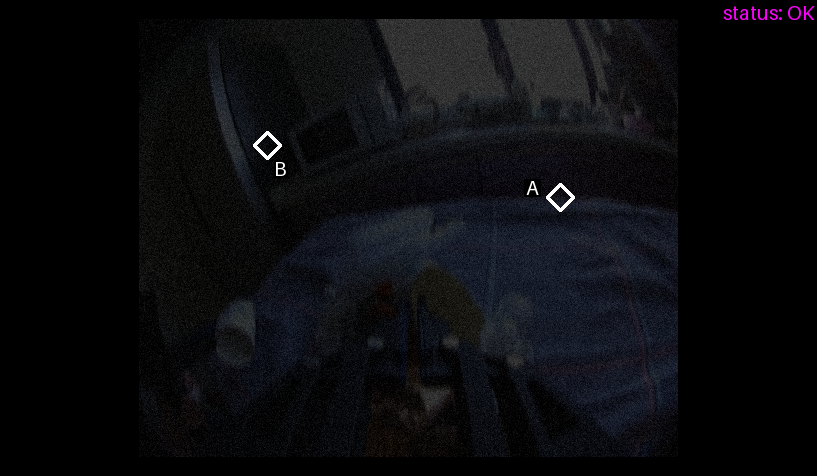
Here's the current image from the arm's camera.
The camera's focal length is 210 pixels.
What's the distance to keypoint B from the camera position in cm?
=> Approx. 63.3cm.
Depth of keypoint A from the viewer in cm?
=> Approx. 53.3cm.
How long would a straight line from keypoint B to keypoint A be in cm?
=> Approx. 114.0cm.
